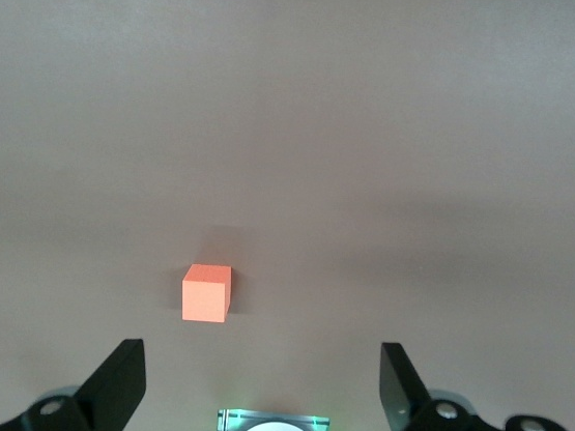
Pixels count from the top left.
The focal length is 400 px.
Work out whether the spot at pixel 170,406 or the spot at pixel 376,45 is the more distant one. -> The spot at pixel 170,406.
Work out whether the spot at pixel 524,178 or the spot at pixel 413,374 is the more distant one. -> The spot at pixel 524,178.
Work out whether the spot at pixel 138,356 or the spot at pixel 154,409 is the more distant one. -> The spot at pixel 154,409.
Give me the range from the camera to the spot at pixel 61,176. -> Roughly 0.579 metres.
